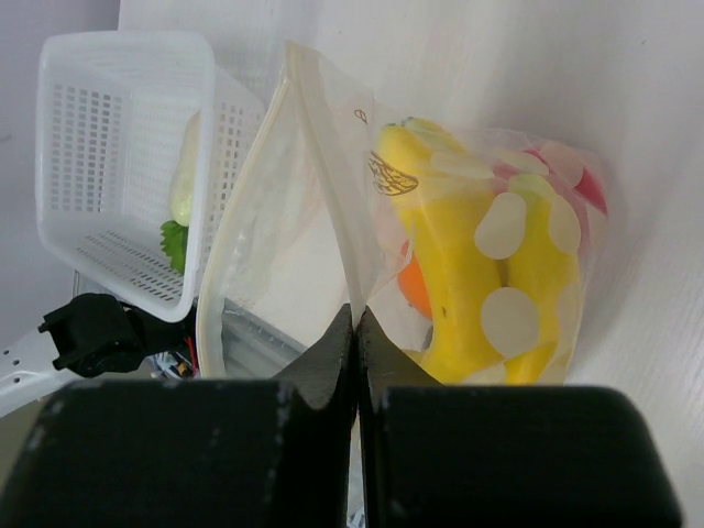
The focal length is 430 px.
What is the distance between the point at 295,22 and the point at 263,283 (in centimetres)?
27.4

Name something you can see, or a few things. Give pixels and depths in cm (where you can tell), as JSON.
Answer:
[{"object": "radish", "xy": [185, 182]}, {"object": "banana", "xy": [462, 276], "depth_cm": 18.0}]

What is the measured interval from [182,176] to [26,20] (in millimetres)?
370

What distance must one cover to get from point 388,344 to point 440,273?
0.283ft

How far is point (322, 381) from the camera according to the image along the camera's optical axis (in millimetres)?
79

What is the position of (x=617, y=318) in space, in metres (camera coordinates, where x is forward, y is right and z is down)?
(0.284, 0.185, 0.046)

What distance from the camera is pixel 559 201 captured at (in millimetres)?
192

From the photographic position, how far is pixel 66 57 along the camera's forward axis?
0.469m

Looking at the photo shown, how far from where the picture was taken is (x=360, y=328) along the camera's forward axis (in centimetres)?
11.7

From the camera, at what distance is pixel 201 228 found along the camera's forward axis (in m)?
0.370

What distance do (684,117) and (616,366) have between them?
0.169 m

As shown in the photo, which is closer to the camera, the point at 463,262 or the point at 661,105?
the point at 463,262

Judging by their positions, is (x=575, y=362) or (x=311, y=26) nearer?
(x=575, y=362)

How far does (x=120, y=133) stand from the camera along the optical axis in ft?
1.821

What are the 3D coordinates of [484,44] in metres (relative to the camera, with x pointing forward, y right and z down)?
(0.318, 0.101, -0.160)

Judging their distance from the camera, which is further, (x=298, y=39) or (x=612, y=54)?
(x=298, y=39)

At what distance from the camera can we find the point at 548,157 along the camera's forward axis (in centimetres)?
23.2

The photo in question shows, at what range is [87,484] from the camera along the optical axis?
2.7 centimetres
